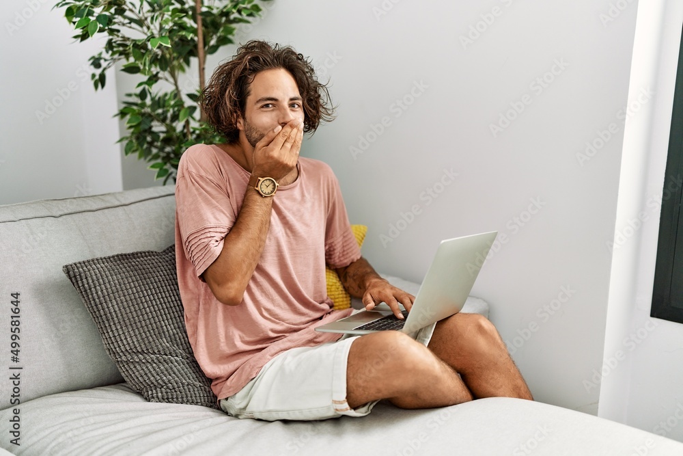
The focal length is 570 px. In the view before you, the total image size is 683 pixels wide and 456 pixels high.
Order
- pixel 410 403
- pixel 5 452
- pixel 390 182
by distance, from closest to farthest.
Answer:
pixel 5 452, pixel 410 403, pixel 390 182

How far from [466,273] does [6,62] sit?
1.78 meters

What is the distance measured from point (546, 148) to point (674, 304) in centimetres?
59

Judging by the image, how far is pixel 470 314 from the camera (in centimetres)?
146

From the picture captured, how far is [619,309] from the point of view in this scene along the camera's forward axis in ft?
5.53

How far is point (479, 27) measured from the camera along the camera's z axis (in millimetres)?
1772

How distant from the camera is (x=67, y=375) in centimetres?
140

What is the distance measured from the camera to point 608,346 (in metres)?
1.67

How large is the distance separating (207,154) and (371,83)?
2.66 ft

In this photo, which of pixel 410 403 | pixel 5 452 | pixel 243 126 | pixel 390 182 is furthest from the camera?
pixel 390 182

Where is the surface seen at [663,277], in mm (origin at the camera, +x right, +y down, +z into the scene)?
(950, 147, 1688)

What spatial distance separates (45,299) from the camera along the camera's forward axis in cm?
139

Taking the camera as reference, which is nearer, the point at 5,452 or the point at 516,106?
the point at 5,452

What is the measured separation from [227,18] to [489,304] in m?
1.46

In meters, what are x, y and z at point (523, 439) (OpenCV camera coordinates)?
(0.35, 0.41, 1.11)

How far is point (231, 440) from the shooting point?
1.18 meters

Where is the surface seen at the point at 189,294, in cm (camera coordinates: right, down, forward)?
(-40, 17, 149)

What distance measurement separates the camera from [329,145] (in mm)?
2266

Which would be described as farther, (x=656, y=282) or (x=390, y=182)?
(x=390, y=182)

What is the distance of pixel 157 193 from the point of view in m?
1.77

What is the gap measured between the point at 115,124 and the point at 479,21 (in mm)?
1543

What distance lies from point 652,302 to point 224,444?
1307 millimetres

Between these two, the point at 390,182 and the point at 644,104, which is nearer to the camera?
the point at 644,104
